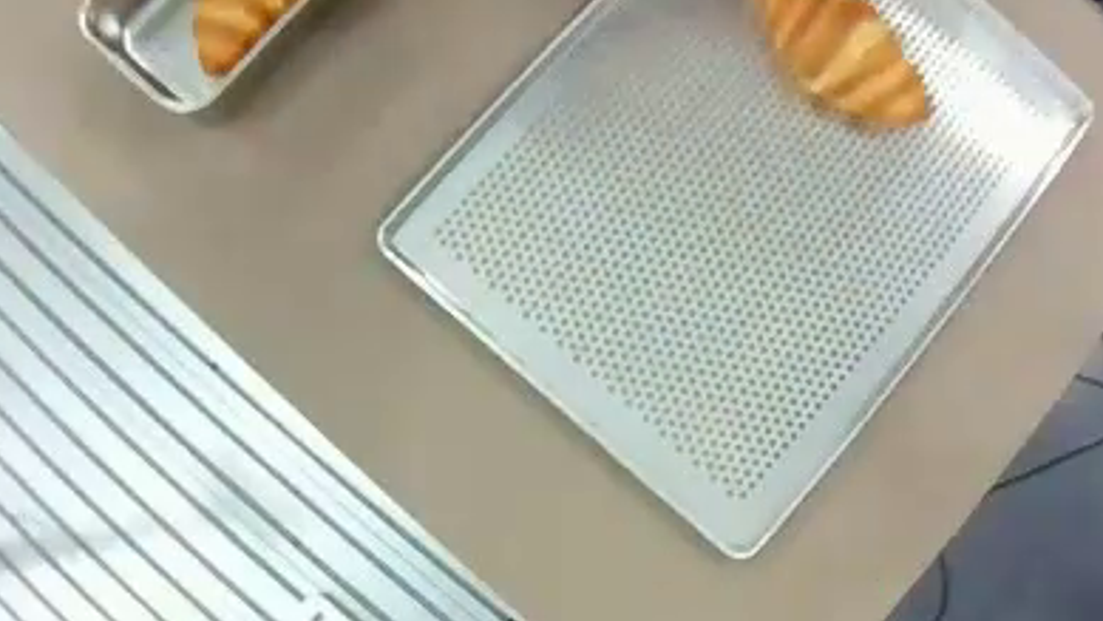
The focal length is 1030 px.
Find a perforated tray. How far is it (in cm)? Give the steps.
Pixel: (715, 267)
Opposite edges: (568, 26), (925, 342)
Size in pixels = sqrt((925 - 568)**2 + (342 - 26)**2) = 477 px
Actual size ~ 31.0 cm
Depth = focal length * actual size / size in pixels = 1030 * 31.0 / 477 = 66.9 cm
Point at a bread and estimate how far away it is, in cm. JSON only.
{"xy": [840, 55], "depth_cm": 60.2}
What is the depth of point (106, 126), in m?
0.652
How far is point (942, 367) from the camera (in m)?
0.627
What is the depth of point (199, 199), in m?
0.646
